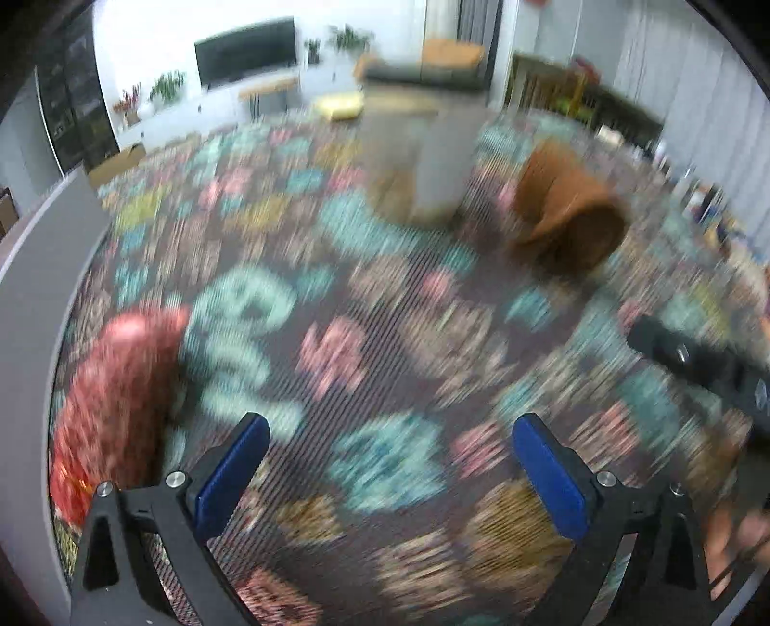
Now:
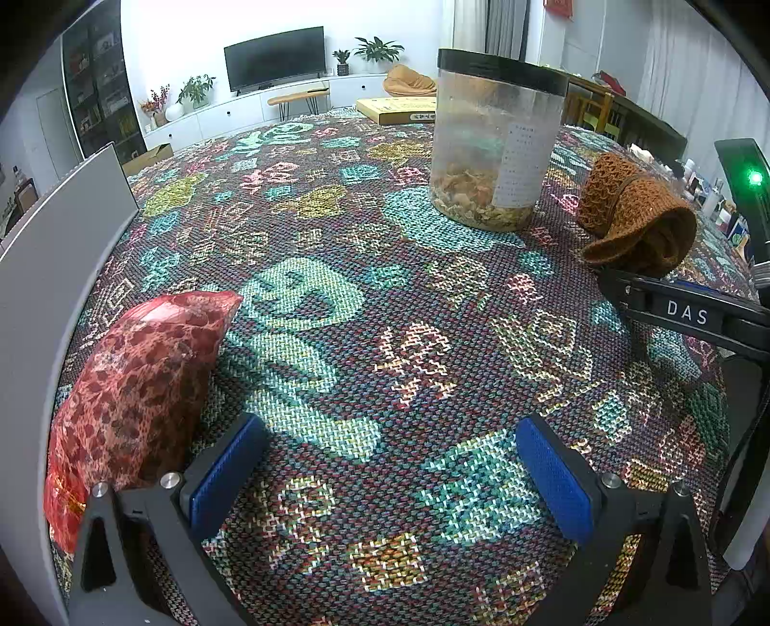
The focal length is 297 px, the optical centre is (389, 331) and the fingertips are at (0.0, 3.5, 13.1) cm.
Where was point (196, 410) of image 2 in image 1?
[164, 403]
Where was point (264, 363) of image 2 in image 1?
[215, 362]
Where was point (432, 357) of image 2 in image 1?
[350, 346]
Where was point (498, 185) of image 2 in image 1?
[420, 186]
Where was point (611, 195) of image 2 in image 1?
[542, 188]
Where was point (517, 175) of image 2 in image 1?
[437, 176]
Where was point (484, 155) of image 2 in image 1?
[406, 160]
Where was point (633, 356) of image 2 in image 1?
[557, 339]
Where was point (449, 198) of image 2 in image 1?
[381, 198]
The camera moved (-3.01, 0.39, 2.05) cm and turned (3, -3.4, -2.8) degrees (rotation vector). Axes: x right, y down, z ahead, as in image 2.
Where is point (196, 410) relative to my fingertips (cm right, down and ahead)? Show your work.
Same point in image 1: (164, 403)
Lens distortion: too large to triangulate
Estimated depth ≈ 9.5 cm
Right of the camera ≈ -7.6 cm
Down from the camera ≈ 3.1 cm
Offset = (right, down, depth) − fingertips = (-7.6, 3.1, 9.5) − (0.0, 3.5, 13.1) = (-7.6, -0.4, -3.6) cm
Between the fingers? no
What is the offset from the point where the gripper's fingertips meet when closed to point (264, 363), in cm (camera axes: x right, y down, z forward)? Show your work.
Same point in image 1: (215, 362)
Lens distortion: too large to triangulate
Estimated depth ≈ 12.2 cm
Right of the camera ≈ -5.5 cm
Down from the camera ≈ 1.4 cm
Offset = (right, down, depth) − fingertips = (-5.5, 1.4, 12.2) − (0.0, 3.5, 13.1) = (-5.5, -2.1, -0.9) cm
Between the fingers? no
